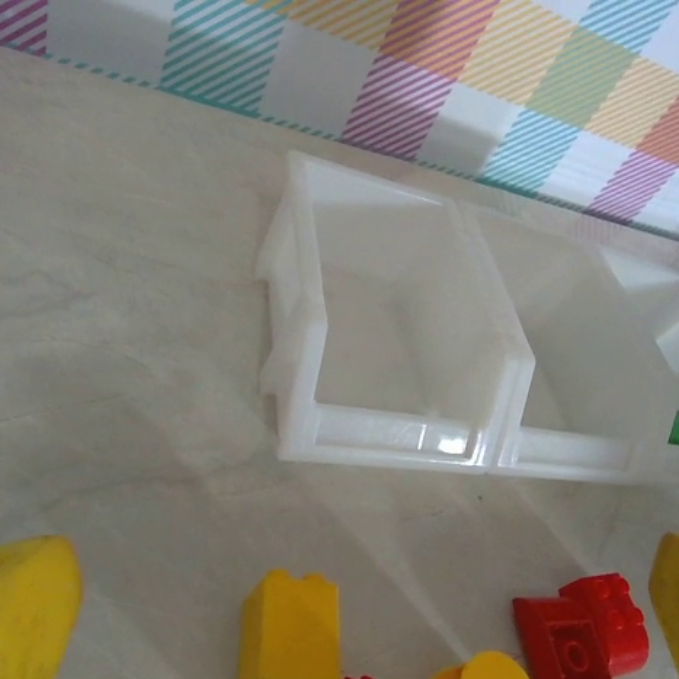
To start with the rightmost of the two items in the image, which should the arm pick up, the red lego at (577, 641) or the yellow lego at (288, 631)?
[A] the red lego
[B] the yellow lego
[A] the red lego
A speaker who always confuses left and right asks for 'the left one' of the yellow lego at (288, 631) and the red lego at (577, 641) in this picture. Which do they actually want, the red lego at (577, 641) or the yellow lego at (288, 631)?
[A] the red lego
[B] the yellow lego
[A] the red lego
